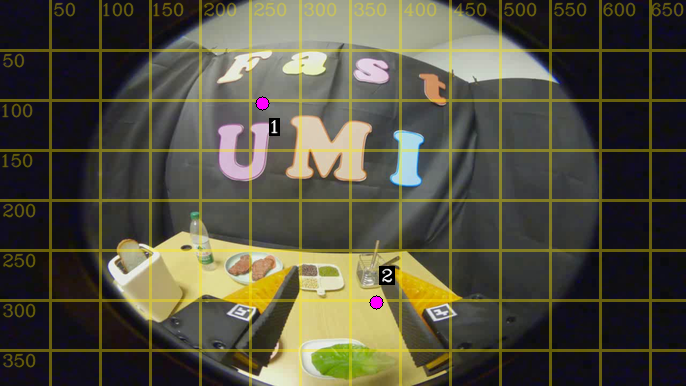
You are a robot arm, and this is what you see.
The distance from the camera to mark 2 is 16.3 inches.
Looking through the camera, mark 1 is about 26.7 inches away.
